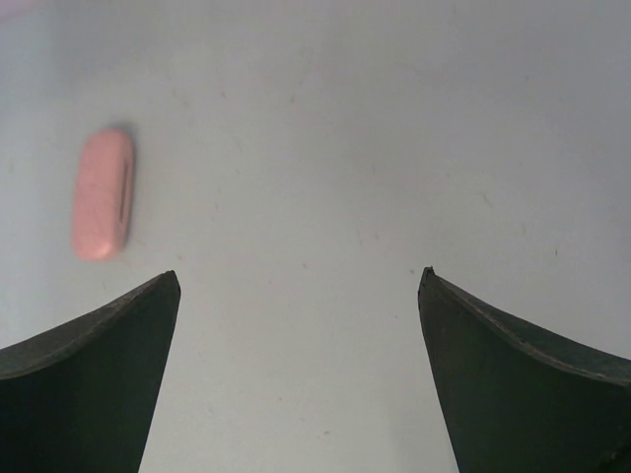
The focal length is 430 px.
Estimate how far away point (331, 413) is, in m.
0.379
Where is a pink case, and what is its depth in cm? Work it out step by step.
Pixel: (104, 194)
Edge pixels: (97, 260), (109, 128)
Apparent span = sqrt((109 - 97)**2 + (260 - 128)**2) = 133 px
Real span ~ 15.7 cm
Depth = focal length * real span / apparent span = 430 * 15.7 / 133 = 50.8 cm
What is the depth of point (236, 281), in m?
0.437
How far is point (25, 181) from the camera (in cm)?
56.8
